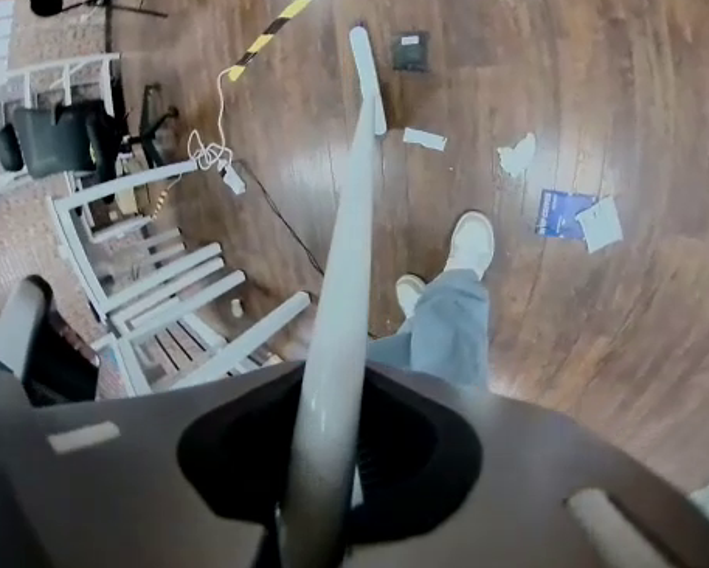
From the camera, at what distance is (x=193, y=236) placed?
58.95 inches

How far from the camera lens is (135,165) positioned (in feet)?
4.38

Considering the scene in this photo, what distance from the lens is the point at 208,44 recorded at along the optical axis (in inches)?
21.99

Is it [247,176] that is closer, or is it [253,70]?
[253,70]

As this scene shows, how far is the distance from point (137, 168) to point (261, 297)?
1.64 m

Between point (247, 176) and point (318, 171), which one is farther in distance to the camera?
point (247, 176)

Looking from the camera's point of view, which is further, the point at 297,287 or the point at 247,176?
the point at 297,287

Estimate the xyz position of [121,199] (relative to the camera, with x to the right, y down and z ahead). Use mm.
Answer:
(-2290, -741, 1576)

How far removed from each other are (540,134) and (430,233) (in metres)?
0.34

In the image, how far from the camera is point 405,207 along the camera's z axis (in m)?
0.59

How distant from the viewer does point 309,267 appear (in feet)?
3.04

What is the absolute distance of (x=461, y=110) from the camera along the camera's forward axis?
1.287 ft

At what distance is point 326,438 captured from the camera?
80 mm

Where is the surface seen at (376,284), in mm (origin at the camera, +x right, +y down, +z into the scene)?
(73, 3, 785)

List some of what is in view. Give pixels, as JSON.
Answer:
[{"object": "broom handle", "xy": [338, 270]}, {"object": "blue sheet", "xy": [562, 211]}]

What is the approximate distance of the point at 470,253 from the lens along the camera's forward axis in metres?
0.52

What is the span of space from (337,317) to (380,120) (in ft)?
1.80

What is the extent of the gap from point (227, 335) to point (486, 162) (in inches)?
96.99
